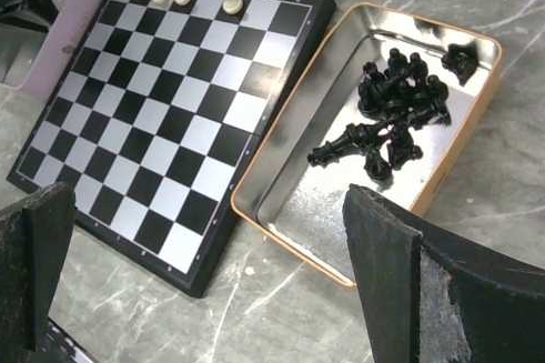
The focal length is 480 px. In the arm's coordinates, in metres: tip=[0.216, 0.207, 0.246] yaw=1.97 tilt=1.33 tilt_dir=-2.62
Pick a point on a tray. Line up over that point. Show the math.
Tray: at (288, 199)
Spot straight below the gripper: (365, 287)
Offset right in the picture: about -0.054 m
Offset up in the picture: about 0.072 m
Picture right, in the arm's axes = (cos(yaw), sin(yaw)) = (cos(1.97), sin(1.97)) = (-0.389, 0.921)
Picture up, in the arm's axes = (-sin(yaw), cos(yaw)) = (-0.921, -0.389)
Move = offset right * picture right + offset up * picture up = -0.054 * (-0.389, 0.921) + 0.072 * (-0.921, -0.389) = (-0.045, -0.078) m
Target = tip + move = (0.216, 0.207) + (-0.045, -0.078) = (0.171, 0.129) m
Distance to move = sqrt((-0.045)^2 + (-0.078)^2) = 0.090 m
Lined up before the move (within 0.02 m)? 0.090 >= 0.02, so no
